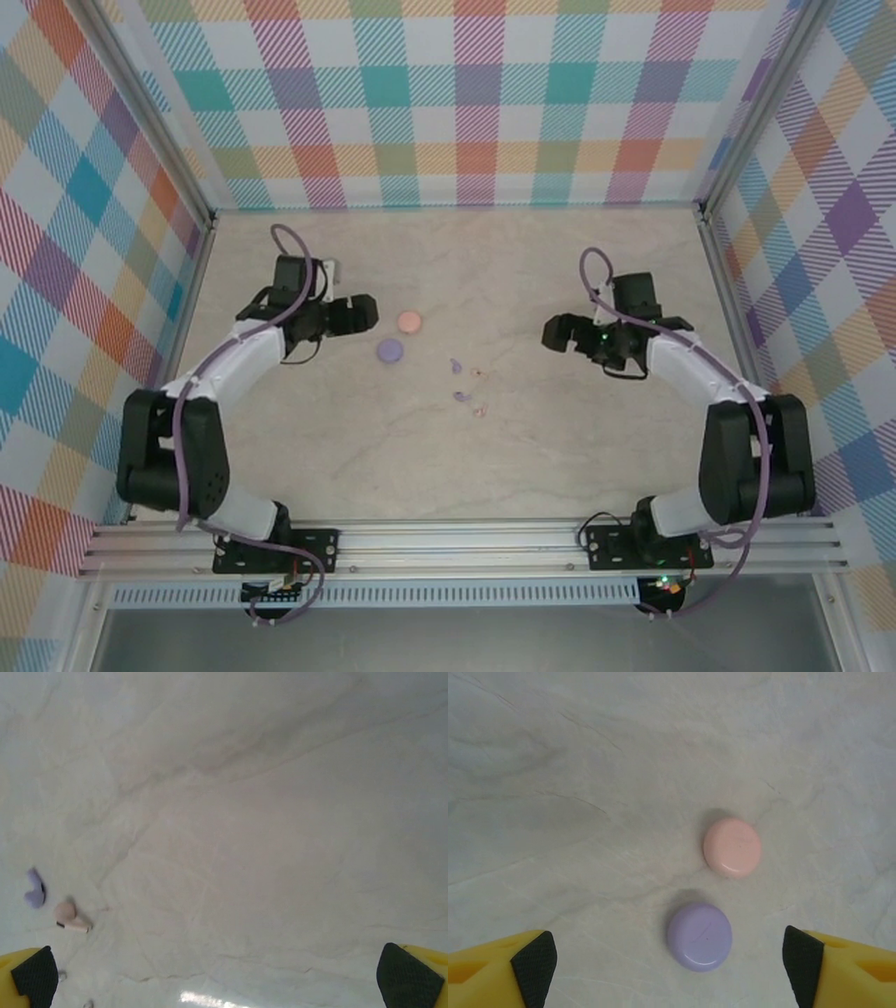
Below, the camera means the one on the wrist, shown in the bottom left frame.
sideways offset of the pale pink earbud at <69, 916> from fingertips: 10.6 cm to the left.
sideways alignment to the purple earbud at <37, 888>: 13.9 cm to the left.
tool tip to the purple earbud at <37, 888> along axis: 14.6 cm.
